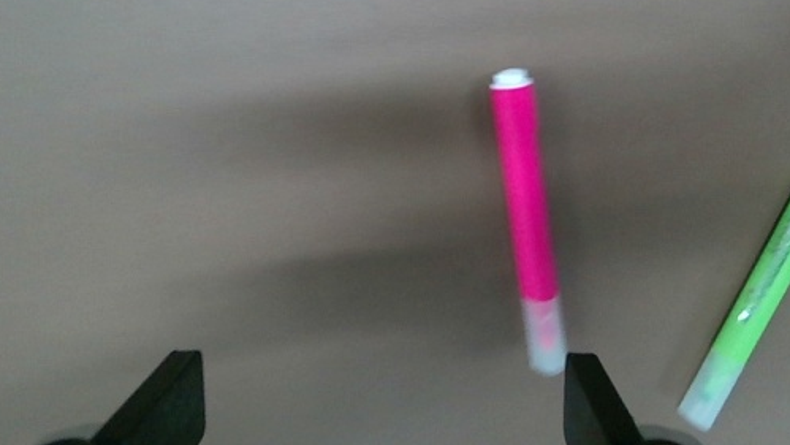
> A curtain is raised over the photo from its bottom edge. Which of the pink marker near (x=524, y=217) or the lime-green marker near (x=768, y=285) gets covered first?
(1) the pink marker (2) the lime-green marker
2
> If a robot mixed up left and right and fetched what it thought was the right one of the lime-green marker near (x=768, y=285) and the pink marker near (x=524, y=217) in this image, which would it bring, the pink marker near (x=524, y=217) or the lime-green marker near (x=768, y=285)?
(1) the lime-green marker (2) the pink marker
2
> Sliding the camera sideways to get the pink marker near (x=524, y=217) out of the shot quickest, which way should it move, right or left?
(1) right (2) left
2
